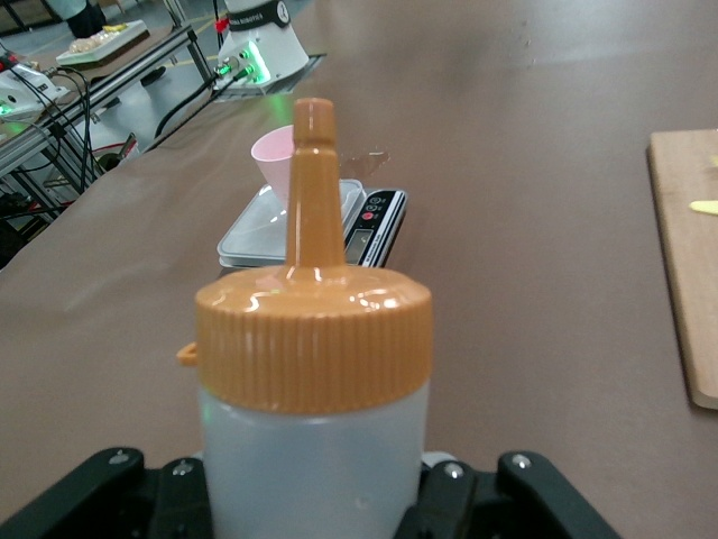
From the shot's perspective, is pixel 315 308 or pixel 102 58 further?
pixel 102 58

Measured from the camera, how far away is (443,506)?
99mm

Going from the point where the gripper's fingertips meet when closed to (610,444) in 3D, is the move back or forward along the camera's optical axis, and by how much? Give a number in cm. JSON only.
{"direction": "forward", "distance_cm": 12.9}

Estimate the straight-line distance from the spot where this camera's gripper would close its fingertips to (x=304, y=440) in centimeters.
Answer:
9.7

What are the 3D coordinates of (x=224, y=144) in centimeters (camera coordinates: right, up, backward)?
(-25.0, 23.2, -78.9)

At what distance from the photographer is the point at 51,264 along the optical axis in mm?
644

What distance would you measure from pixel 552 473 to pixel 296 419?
6.7 cm

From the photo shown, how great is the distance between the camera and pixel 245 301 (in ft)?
0.24

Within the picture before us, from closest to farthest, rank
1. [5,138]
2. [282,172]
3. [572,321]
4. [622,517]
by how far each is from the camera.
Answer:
[622,517] < [572,321] < [282,172] < [5,138]

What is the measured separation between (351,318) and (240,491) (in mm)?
40

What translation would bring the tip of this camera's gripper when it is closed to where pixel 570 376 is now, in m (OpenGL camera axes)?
(0.171, -0.021, -0.168)

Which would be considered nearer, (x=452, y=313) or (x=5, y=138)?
(x=452, y=313)

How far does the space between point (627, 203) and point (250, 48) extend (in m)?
0.77

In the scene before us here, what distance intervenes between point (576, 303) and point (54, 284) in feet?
2.16

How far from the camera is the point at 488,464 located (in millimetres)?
303

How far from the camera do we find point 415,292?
8.7 centimetres

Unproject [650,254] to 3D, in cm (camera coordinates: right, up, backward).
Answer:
(26.3, 1.6, -39.2)

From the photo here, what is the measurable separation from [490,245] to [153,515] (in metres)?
0.41

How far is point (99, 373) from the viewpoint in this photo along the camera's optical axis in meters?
0.46

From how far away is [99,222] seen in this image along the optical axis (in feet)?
2.29

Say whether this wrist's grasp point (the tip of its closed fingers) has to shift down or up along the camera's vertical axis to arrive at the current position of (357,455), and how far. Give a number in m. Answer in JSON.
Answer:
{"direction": "up", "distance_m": 0.028}

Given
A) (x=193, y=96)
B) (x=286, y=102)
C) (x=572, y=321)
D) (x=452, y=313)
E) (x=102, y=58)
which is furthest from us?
(x=102, y=58)

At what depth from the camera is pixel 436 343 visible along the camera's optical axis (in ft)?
1.26

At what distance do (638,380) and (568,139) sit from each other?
33.9cm

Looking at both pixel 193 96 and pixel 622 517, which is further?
pixel 193 96

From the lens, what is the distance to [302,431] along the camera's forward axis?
0.235 ft

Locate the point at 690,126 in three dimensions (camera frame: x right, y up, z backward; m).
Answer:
(0.384, 0.170, -0.503)
